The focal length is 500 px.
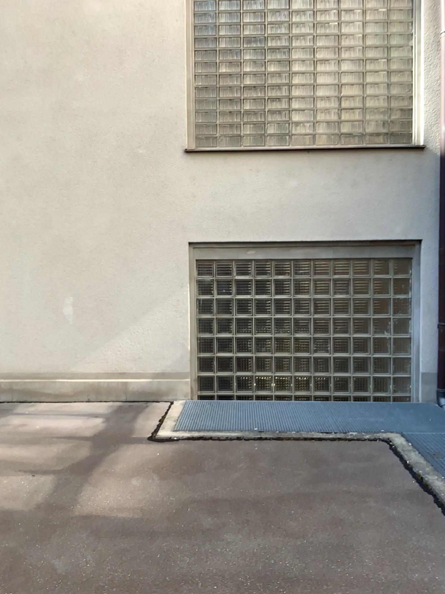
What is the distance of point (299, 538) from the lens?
2.56 m

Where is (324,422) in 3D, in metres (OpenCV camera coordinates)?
(0.91, 1.14, 4.47)

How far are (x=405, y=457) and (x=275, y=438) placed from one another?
1015 mm

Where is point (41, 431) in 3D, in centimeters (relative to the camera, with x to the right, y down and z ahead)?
(-156, 117, 427)

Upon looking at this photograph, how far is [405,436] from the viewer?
4059 mm

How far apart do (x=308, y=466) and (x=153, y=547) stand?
1.38 meters

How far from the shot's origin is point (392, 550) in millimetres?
2451

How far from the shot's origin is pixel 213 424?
4.45 meters

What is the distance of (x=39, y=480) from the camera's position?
130 inches

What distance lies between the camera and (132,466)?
11.6 ft

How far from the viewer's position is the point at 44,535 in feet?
8.62

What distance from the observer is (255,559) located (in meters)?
2.39

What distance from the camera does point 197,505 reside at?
9.66 feet

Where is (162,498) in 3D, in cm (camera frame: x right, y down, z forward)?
(-37, 124, 304)

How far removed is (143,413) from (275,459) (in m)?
1.63
